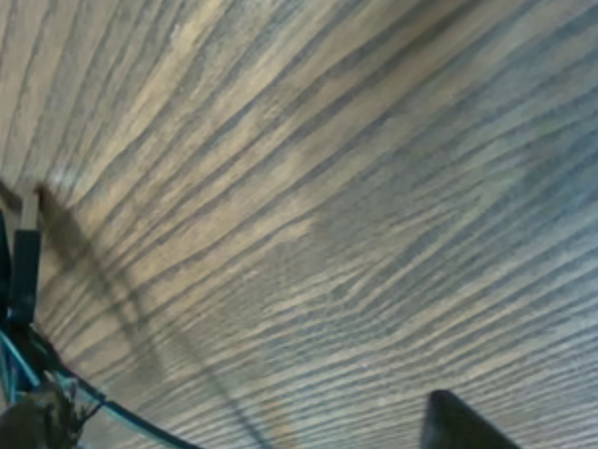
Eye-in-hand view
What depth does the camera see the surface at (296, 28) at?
It's roughly 129 mm from the lens.
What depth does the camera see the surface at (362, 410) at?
It's roughly 205 mm from the lens.
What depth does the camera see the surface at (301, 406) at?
It's roughly 219 mm from the lens.
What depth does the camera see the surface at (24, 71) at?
It's roughly 171 mm from the lens.
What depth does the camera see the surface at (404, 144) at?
It's roughly 136 mm from the lens.
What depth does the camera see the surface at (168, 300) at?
It's roughly 214 mm from the lens.
